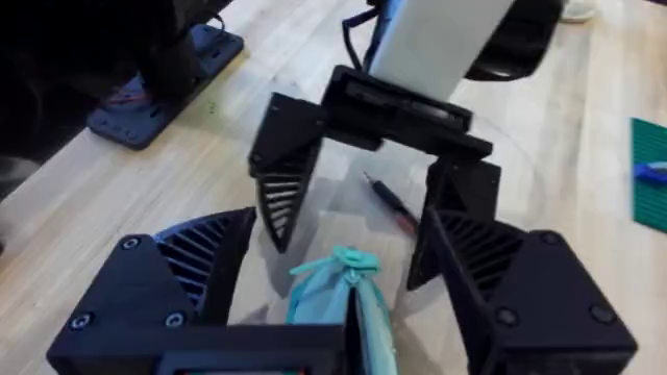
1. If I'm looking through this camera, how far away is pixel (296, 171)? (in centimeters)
Around 25.5 cm
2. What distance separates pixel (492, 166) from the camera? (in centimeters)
Around 27.2 cm
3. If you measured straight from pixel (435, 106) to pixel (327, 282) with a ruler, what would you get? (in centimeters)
Around 13.9 cm
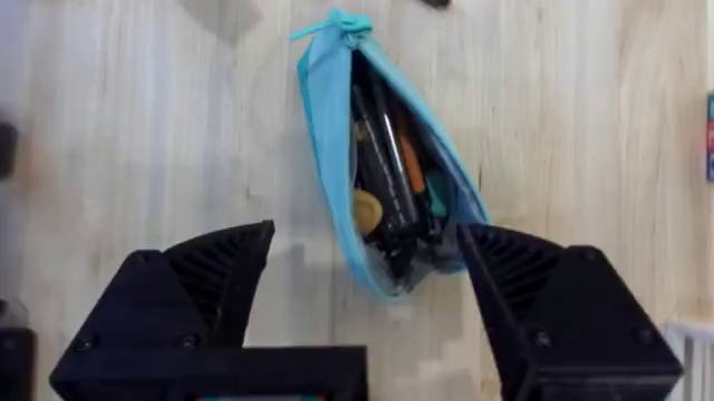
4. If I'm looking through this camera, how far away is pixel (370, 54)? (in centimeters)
Around 27.8 cm
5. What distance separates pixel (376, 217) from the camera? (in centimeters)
Around 33.7 cm
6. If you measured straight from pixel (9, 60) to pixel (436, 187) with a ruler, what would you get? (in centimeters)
Around 38.4 cm
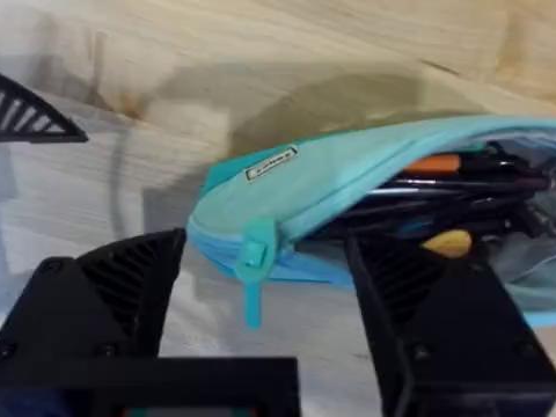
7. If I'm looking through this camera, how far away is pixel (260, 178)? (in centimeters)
Around 23.7 cm
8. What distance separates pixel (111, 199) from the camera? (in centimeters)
Around 27.9 cm
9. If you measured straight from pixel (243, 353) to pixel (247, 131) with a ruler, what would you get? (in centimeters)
Around 16.1 cm
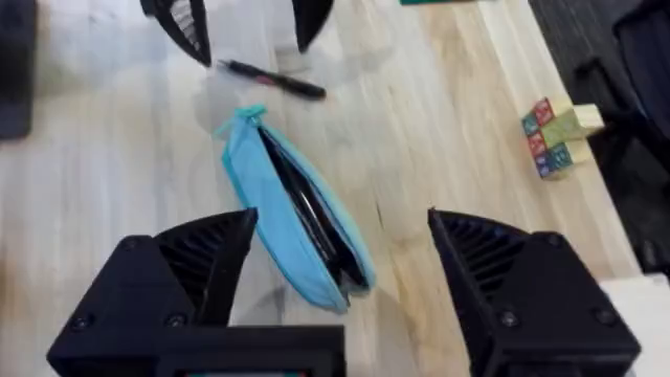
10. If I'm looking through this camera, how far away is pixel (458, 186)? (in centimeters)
Around 48.7 cm
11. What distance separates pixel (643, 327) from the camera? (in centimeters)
Around 40.7 cm
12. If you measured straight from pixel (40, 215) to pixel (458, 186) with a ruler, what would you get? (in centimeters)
Around 47.8 cm
